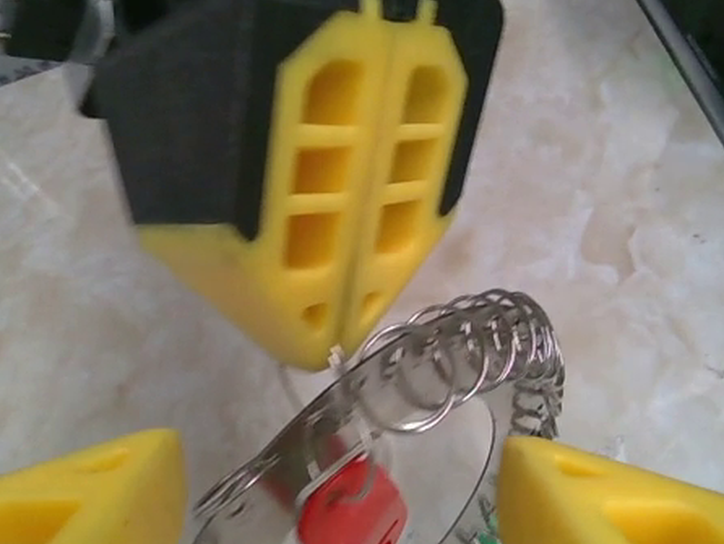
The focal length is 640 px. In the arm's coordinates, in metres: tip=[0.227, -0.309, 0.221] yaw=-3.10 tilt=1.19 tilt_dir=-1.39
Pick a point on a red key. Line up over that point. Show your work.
Red key: at (349, 536)
Where the gripper would land: below the picture
Offset right in the picture ≈ -0.012 m
Offset up in the picture ≈ 0.000 m
Picture right, in the arm's axes = (cos(yaw), sin(yaw)) = (cos(-3.10), sin(-3.10)) = (-0.999, -0.042)
Picture up, in the arm's axes = (-sin(yaw), cos(yaw)) = (0.042, -0.999)
Move = offset right · picture right + offset up · picture up = -0.012 · (-0.999, -0.042) + 0.000 · (0.042, -0.999) = (0.012, 0.001) m
Target = tip + move = (0.227, -0.309) + (0.012, 0.001) = (0.239, -0.308) m
Length of the move = √(0.012² + 0.001²) = 0.012 m
Already lined up (within 0.02 m)? 0.012 < 0.02, so yes
